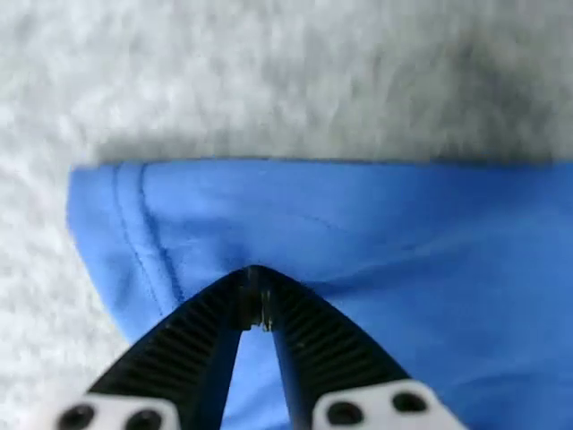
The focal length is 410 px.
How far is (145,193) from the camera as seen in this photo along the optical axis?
0.109m

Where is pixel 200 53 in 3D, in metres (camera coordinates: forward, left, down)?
(0.090, 0.017, -0.035)

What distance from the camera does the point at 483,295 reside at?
5.05 inches

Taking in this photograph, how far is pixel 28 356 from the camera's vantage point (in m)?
0.152

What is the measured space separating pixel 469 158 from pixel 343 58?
42mm

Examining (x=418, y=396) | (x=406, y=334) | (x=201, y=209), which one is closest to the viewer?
(x=418, y=396)

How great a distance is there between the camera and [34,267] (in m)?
0.129

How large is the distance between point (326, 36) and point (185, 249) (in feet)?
0.230

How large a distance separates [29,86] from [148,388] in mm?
73

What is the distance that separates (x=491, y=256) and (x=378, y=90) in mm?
64

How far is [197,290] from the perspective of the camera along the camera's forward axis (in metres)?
0.129

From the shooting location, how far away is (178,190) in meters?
0.109

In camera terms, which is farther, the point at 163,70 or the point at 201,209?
the point at 201,209

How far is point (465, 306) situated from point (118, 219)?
11.0 cm

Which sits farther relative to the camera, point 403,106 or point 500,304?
point 500,304

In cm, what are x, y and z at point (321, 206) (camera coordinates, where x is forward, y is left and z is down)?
(11.4, -1.3, -0.1)

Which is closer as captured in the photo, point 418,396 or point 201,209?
point 418,396

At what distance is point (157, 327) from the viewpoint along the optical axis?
0.329ft

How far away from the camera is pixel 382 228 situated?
11.7 centimetres

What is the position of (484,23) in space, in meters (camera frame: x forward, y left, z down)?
(0.083, -0.043, -0.038)

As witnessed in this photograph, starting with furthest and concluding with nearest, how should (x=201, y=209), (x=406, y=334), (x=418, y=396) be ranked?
(x=406, y=334)
(x=201, y=209)
(x=418, y=396)

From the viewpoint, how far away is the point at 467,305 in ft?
0.428

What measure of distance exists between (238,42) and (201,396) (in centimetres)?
7.4
